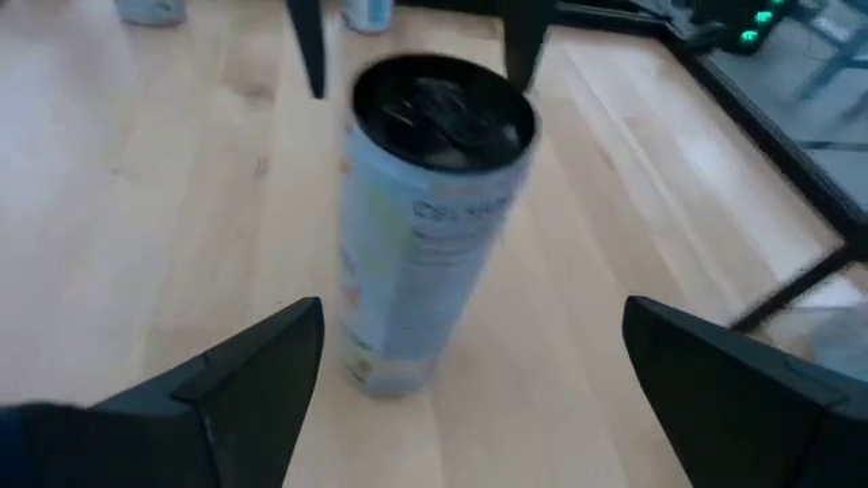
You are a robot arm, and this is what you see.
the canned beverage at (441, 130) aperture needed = 50 mm
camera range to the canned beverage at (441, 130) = 127 mm
